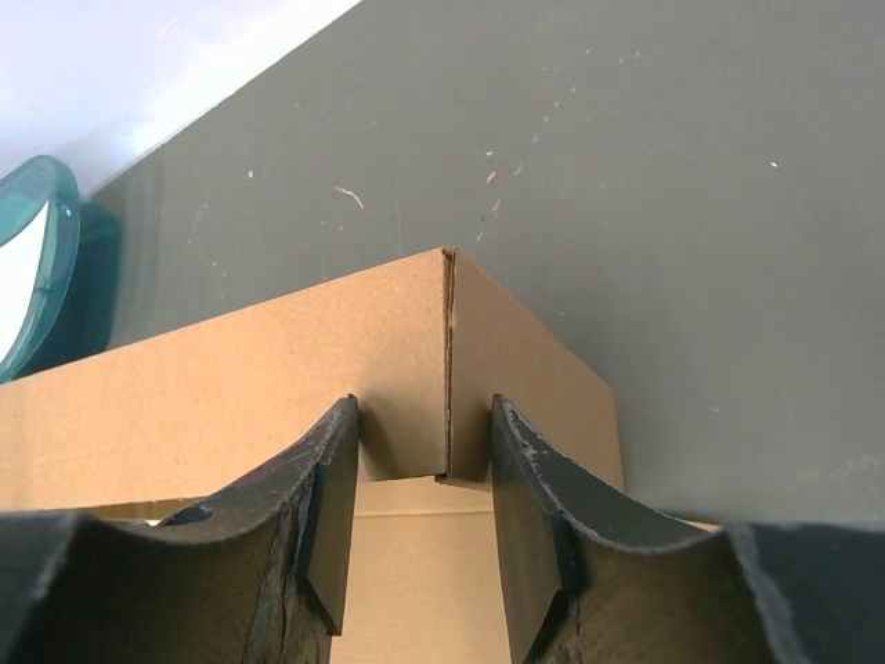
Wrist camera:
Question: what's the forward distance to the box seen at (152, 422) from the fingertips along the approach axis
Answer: About 1.8 cm.

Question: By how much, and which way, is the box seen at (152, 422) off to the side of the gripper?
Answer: Left: 9.8 cm.

